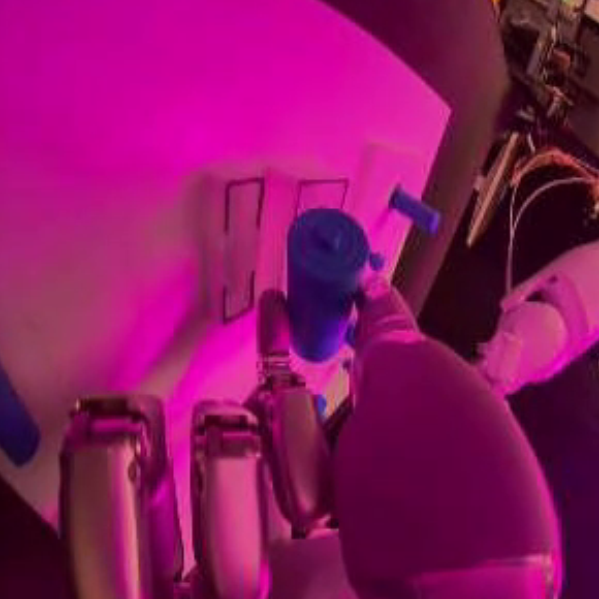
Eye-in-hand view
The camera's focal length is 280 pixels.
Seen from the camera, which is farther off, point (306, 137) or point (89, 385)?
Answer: point (306, 137)
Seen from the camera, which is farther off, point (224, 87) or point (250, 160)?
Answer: point (250, 160)
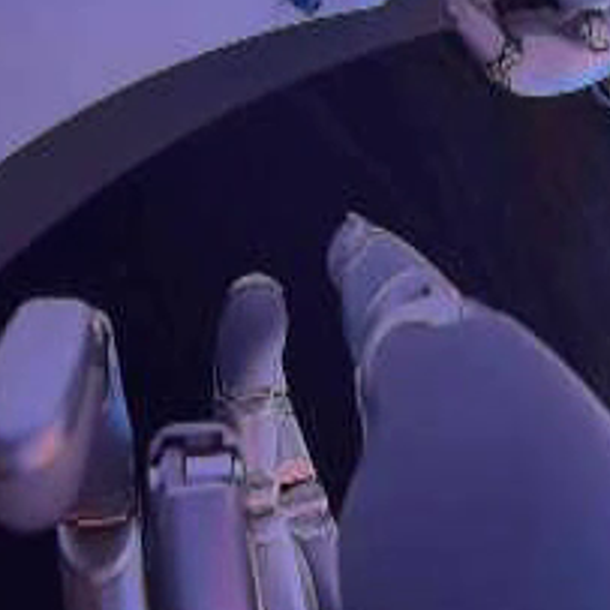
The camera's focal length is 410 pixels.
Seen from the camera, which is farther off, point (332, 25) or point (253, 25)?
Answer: point (332, 25)
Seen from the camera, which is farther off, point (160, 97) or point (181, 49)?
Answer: point (160, 97)
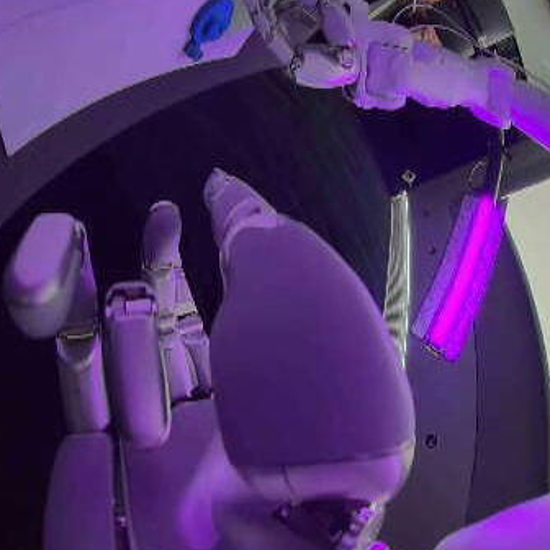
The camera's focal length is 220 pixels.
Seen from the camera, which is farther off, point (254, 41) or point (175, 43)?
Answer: point (254, 41)
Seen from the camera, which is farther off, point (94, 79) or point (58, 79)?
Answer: point (94, 79)
